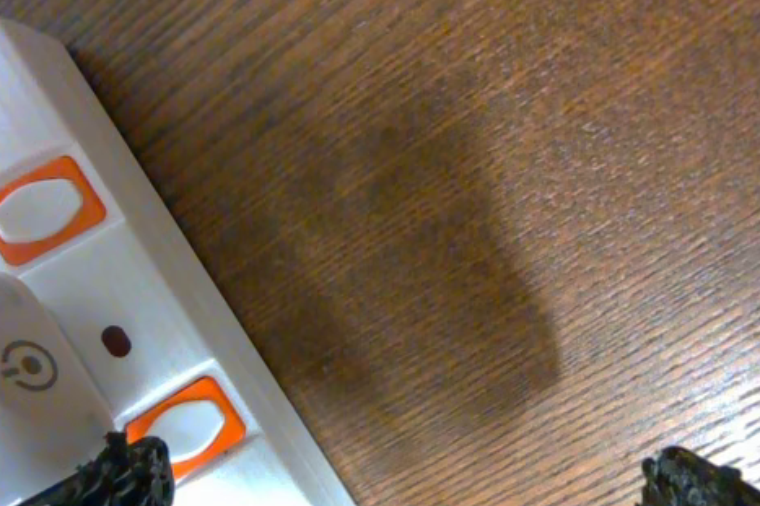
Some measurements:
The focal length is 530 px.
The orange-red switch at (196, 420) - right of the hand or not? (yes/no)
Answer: No
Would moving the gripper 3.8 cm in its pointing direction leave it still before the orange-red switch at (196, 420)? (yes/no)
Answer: No
